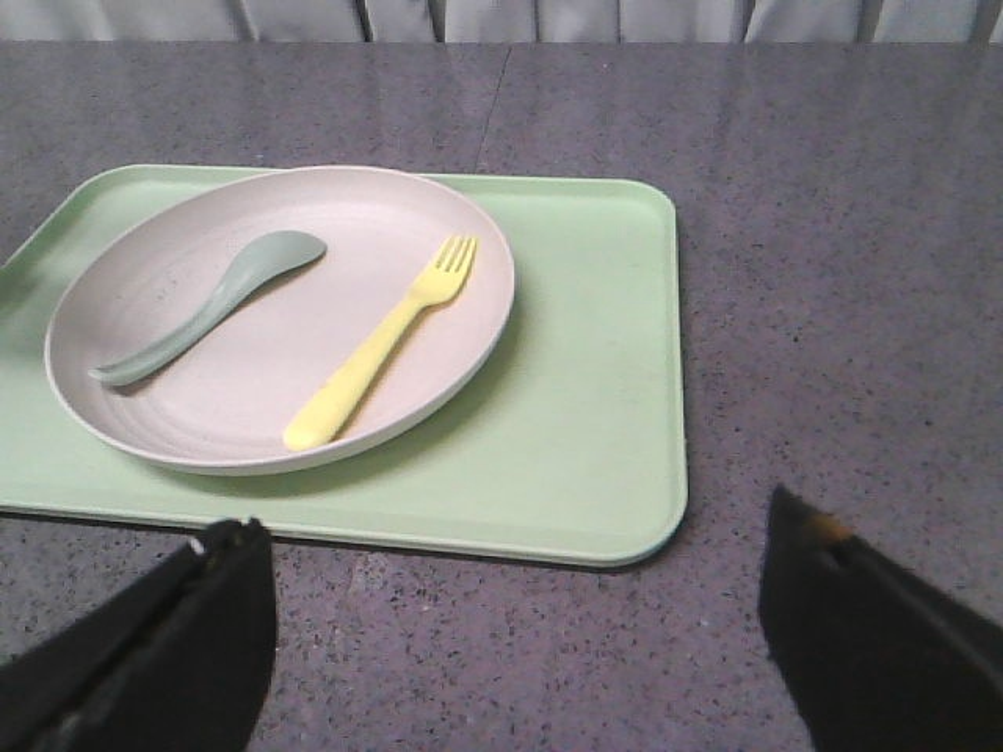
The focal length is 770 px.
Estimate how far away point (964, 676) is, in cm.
7.0
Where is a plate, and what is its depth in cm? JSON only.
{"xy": [210, 415], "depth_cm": 36.4}
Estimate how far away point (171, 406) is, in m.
0.370
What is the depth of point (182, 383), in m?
0.379
